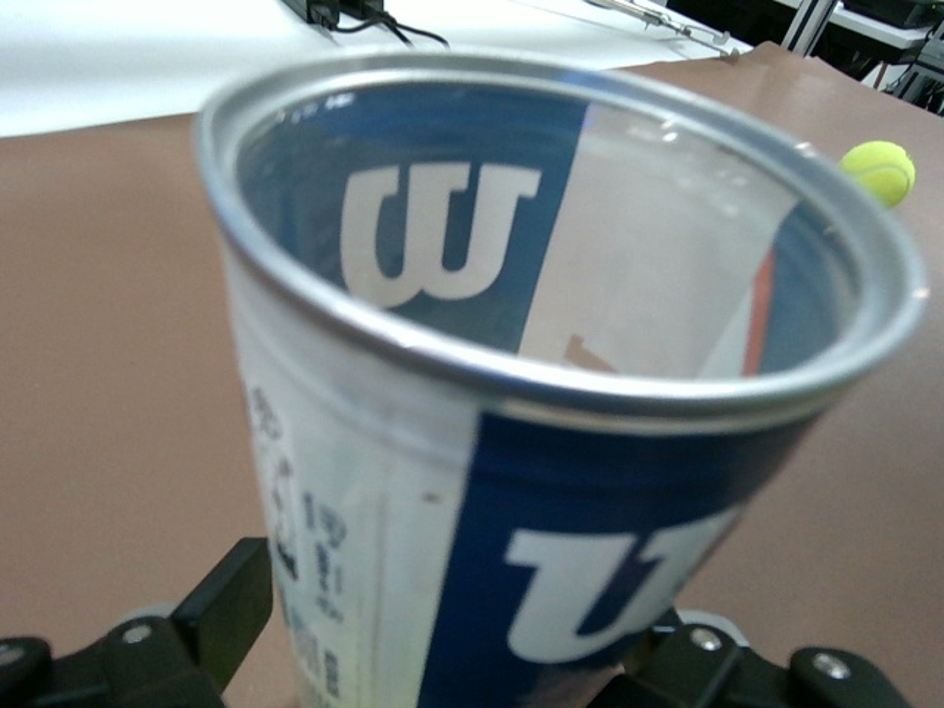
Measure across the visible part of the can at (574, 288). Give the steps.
Physical span ~ 12.0 cm
Opposite edges: (533, 62), (638, 638)
Span in the image = sqrt((638 - 533)**2 + (638 - 62)**2) = 585 px
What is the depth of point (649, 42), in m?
0.90
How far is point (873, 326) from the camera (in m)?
0.10
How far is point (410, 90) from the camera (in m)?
0.12
